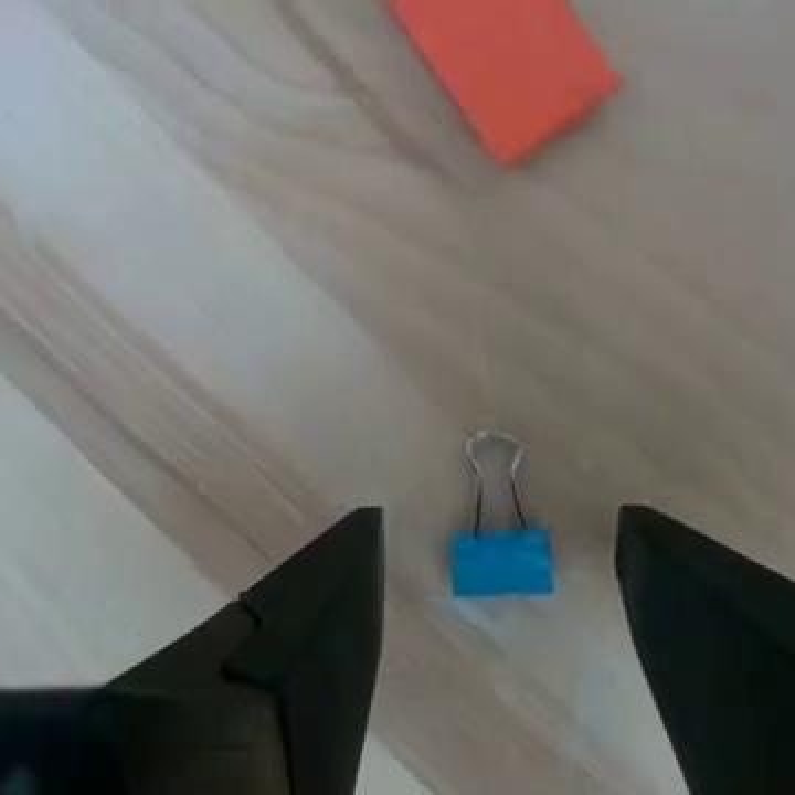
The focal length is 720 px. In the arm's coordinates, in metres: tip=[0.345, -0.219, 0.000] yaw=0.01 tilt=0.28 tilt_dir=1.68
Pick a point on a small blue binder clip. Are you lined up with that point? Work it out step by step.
Small blue binder clip: pixel (504, 559)
Spot straight below the gripper: (495, 529)
Error right in the picture ≈ 0.001 m
Error up in the picture ≈ -0.005 m
Picture right, in the arm's axes = (cos(yaw), sin(yaw)) = (cos(0.01), sin(0.01)) = (1.000, 0.010)
Picture up, in the arm's axes = (-sin(yaw), cos(yaw)) = (-0.010, 1.000)
Move = error right × picture right + error up × picture up = 0.001 × (1.000, 0.010) + (-0.005) × (-0.010, 1.000) = (0.001, -0.005) m
Goal = tip + move = (0.345, -0.219) + (0.001, -0.005) = (0.346, -0.224) m
Length of the move = √(0.001² + (-0.005)²) = 0.005 m
Lined up (within 0.02 m)? 0.005 < 0.02, so yes
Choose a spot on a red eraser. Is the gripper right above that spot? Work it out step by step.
Red eraser: pixel (504, 71)
Spot straight below the gripper: (495, 529)
Error right in the picture ≈ 0.000 m
Error up in the picture ≈ 0.065 m
Picture right, in the arm's axes = (cos(yaw), sin(yaw)) = (cos(0.01), sin(0.01)) = (1.000, 0.010)
Picture up, in the arm's axes = (-sin(yaw), cos(yaw)) = (-0.010, 1.000)
Move = error right × picture right + error up × picture up = 0.000 × (1.000, 0.010) + 0.065 × (-0.010, 1.000) = (-0.001, 0.065) m
Goal = tip + move = (0.345, -0.219) + (-0.001, 0.065) = (0.344, -0.154) m
Length of the move = √((-0.001)² + 0.065²) = 0.065 m
Lined up (within 0.02 m)? 0.065 ≥ 0.02, so no
